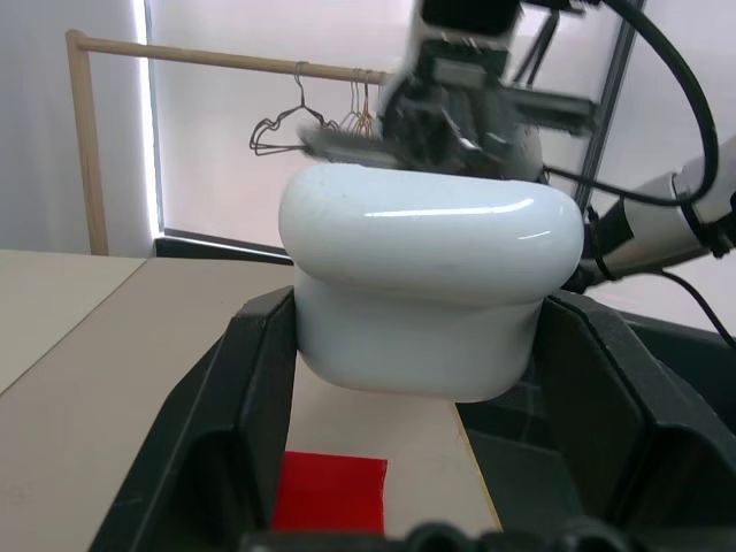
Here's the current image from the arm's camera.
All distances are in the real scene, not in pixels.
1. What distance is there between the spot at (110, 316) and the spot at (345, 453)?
Around 34.0 centimetres
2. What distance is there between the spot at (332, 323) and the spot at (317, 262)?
Around 1.6 centimetres
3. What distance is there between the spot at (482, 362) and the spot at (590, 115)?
Around 12.8 centimetres
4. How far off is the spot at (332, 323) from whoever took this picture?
Around 9.0 centimetres
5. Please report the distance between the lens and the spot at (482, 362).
Around 9.1 centimetres
